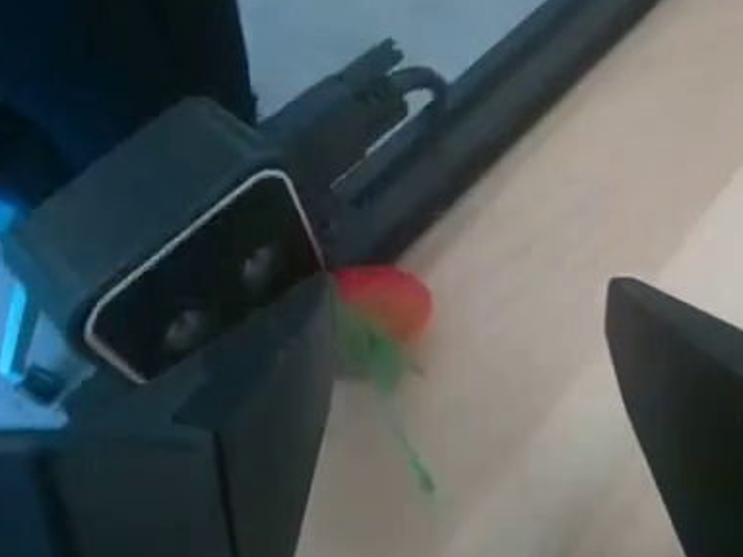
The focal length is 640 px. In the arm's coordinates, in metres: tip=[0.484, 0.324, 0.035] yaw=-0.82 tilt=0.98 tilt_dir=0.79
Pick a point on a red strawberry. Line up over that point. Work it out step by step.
Red strawberry: pixel (383, 305)
Where the gripper would land: (467, 396)
Error right in the picture ≈ -0.018 m
Error up in the picture ≈ 0.018 m
Picture right, in the arm's axes = (cos(yaw), sin(yaw)) = (cos(-0.82), sin(-0.82)) = (0.682, -0.731)
Picture up, in the arm's axes = (-sin(yaw), cos(yaw)) = (0.731, 0.682)
Move = error right × picture right + error up × picture up = -0.018 × (0.682, -0.731) + 0.018 × (0.731, 0.682) = (0.001, 0.025) m
Goal = tip + move = (0.484, 0.324) + (0.001, 0.025) = (0.485, 0.349) m
Length of the move = √(0.001² + 0.025²) = 0.025 m
Lined up before the move (within 0.02 m)? 0.025 ≥ 0.02, so no
